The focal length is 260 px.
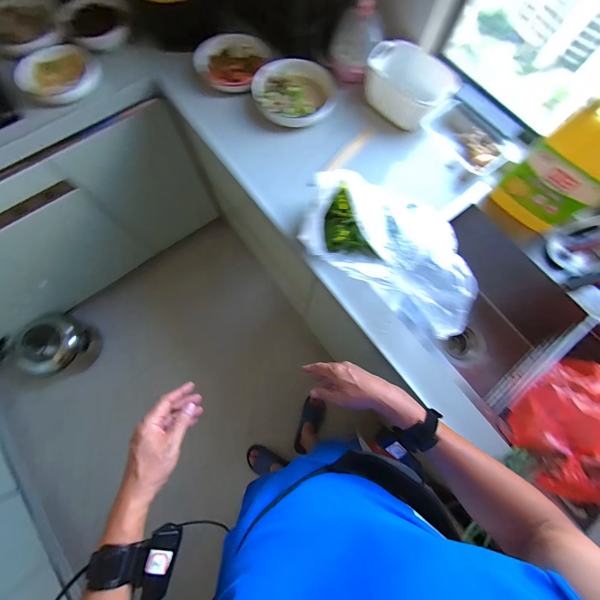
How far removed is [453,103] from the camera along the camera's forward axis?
722 millimetres

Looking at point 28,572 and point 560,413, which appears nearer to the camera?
point 560,413

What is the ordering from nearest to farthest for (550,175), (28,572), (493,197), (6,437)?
(550,175) → (493,197) → (28,572) → (6,437)

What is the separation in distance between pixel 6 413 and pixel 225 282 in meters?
1.174

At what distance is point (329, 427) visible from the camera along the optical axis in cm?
120.1

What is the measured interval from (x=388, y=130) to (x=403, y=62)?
158 mm

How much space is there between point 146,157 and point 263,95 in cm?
78.3

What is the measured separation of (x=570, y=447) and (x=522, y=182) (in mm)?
571

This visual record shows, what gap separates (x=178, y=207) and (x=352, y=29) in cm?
114.8

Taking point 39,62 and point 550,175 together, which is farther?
point 39,62

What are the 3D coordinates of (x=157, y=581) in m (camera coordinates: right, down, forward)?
(-0.170, 0.336, 0.309)

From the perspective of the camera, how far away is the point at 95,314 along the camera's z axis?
1.399m

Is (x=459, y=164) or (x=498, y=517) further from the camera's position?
(x=459, y=164)

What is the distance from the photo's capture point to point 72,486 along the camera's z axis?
4.106 feet

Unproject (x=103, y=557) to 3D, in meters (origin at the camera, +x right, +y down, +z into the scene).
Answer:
(-0.223, 0.292, 0.293)

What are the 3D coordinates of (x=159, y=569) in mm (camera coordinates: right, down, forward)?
(-166, 318, 305)

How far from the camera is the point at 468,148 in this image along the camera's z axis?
0.707 meters

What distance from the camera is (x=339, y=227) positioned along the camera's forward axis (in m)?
0.574

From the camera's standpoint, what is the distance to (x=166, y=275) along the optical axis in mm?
1598

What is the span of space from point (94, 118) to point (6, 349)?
1130 mm

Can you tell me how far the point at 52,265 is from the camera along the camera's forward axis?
47.75 inches

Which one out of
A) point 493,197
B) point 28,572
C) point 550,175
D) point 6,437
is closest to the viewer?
point 550,175

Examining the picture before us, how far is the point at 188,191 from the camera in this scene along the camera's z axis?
1436 mm
